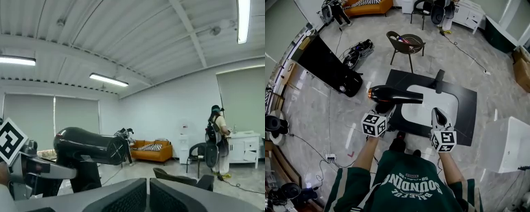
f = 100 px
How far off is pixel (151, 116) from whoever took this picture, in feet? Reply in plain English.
It's 11.6 feet away.
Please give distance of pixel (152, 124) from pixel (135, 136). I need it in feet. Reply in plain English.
My estimate is 3.0 feet.
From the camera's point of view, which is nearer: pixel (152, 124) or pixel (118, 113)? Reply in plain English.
Pixel (152, 124) is closest.
